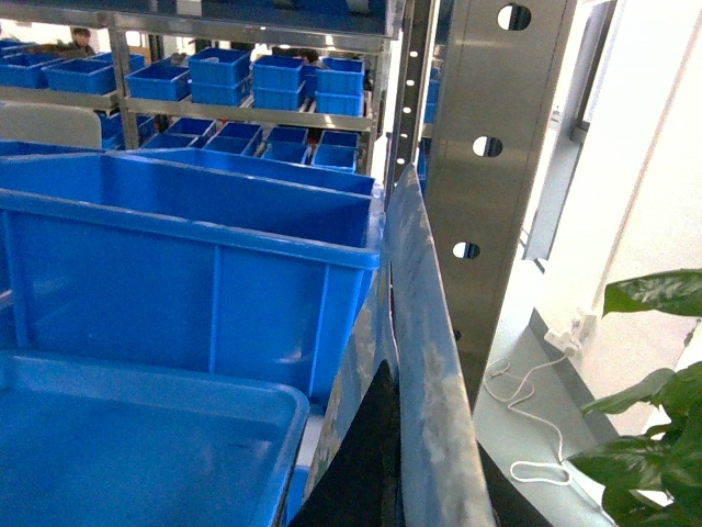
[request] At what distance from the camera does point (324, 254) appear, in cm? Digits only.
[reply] 38.1
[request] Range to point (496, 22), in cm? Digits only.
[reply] 17.6
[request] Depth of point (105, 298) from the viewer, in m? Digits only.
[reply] 0.408
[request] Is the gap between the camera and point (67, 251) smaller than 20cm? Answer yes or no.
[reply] No
